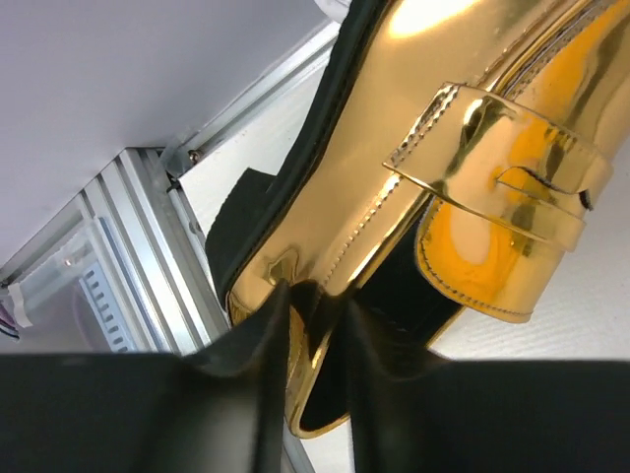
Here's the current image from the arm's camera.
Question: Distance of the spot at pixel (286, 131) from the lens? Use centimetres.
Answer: about 23.4 cm

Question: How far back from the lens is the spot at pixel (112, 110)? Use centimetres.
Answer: about 24.8 cm

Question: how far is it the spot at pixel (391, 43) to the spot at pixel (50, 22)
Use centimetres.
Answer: about 15.3 cm

